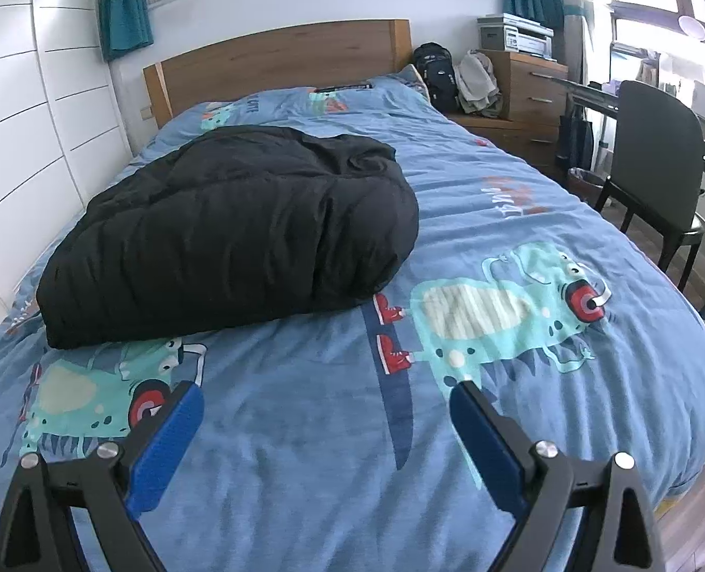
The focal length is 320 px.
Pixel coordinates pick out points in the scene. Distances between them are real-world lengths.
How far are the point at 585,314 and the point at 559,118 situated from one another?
191.0 centimetres

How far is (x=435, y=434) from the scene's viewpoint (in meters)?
0.263

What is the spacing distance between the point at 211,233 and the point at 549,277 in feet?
1.453

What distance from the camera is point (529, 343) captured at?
0.321 meters

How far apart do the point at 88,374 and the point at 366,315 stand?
1.305 feet

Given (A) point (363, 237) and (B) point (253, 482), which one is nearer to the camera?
(B) point (253, 482)

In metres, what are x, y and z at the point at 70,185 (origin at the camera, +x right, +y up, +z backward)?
(-1.335, 0.504, -1.021)

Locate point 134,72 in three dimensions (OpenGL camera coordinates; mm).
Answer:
(-1327, 1379, -1310)

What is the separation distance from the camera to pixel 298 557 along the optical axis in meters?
0.186

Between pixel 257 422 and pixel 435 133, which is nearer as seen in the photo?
pixel 257 422

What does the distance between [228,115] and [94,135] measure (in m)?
0.831

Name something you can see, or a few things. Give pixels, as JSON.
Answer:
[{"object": "chair", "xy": [651, 151]}]

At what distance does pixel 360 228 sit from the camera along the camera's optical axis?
1.158ft

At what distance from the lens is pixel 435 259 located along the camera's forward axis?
432 millimetres

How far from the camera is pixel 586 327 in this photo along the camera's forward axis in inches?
12.79

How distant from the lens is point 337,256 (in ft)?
1.138

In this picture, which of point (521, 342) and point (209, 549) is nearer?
point (209, 549)

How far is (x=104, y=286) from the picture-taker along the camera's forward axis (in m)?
0.317
